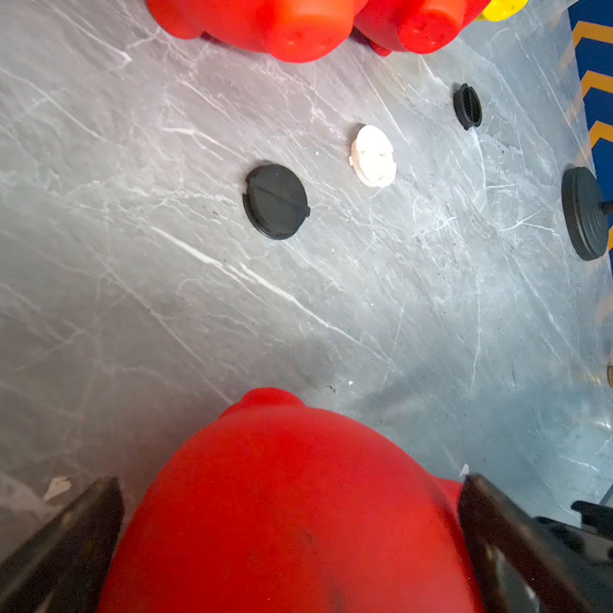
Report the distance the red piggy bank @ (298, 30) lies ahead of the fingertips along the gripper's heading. Approx. 8.9 cm.
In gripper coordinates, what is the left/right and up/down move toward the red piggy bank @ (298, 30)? Right by 0.2 cm, then up by 11.4 cm.
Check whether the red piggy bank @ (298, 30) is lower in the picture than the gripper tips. No.
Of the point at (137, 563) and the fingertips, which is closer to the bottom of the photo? The point at (137, 563).
